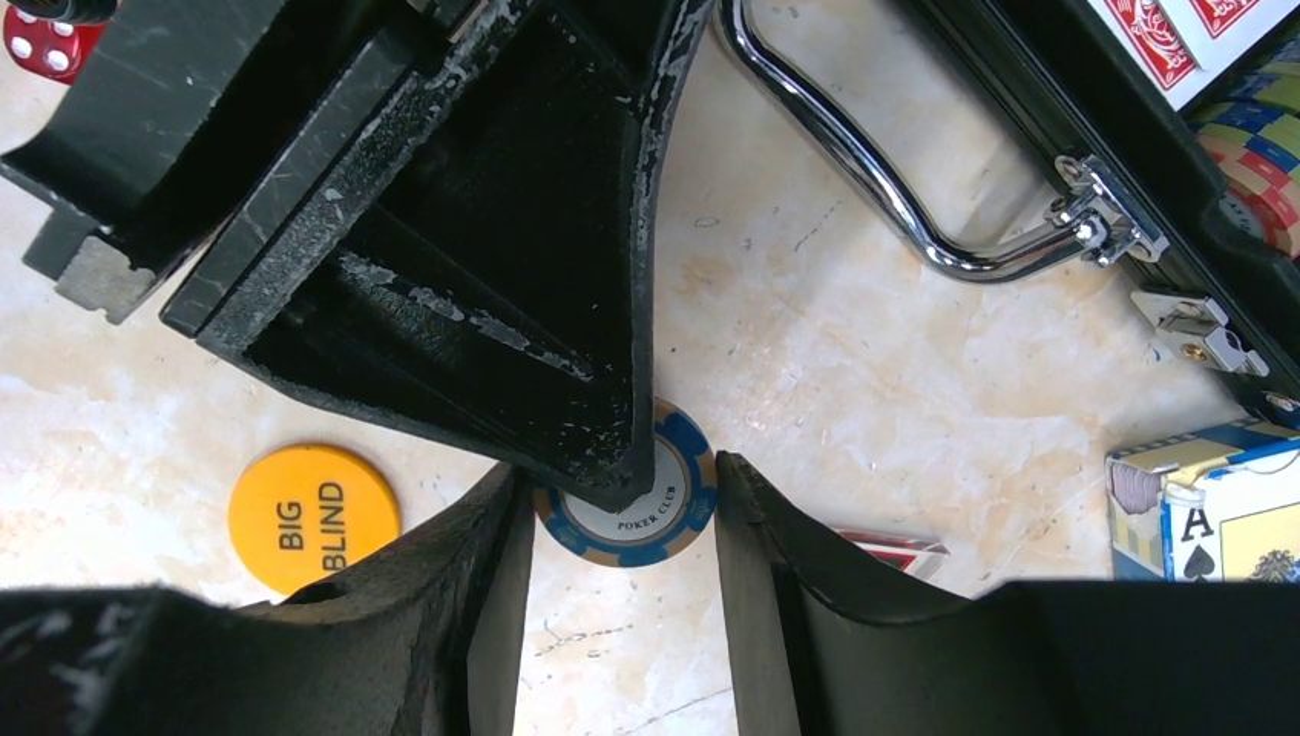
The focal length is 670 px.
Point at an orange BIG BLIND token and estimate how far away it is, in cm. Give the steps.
Position in the image: (313, 514)
Edges: (233, 547), (380, 474)
Span in pixels = sqrt((380 - 233)^2 + (547 - 474)^2) = 164 px
Actual span: about 4.9 cm
Depth = focal length * actual span / span in pixels = 670 * 4.9 / 164 = 20.0 cm
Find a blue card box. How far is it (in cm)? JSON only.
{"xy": [1211, 497], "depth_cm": 18.4}
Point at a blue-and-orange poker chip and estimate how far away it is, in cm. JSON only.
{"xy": [659, 497], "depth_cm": 14.0}
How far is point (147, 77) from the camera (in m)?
0.064
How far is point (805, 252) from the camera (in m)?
0.186
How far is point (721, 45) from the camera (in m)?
0.173
